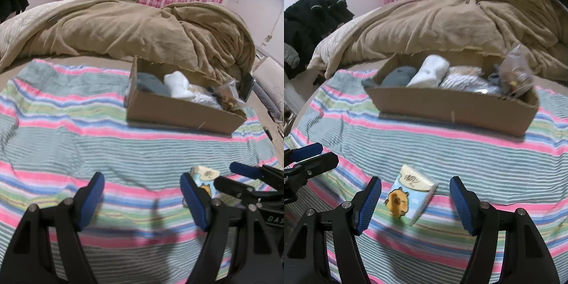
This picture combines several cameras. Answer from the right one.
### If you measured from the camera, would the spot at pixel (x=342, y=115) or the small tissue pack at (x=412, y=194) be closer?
Should be the small tissue pack at (x=412, y=194).

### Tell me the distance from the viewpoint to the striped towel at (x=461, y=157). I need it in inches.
Roughly 6.6 in.

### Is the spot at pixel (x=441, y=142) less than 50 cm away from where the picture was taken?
yes

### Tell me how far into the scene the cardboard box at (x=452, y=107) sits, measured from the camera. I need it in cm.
It's about 16.8 cm away.

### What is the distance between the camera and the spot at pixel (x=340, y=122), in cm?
About 25.4 cm from the camera.

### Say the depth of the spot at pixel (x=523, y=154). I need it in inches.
About 6.0 in from the camera.

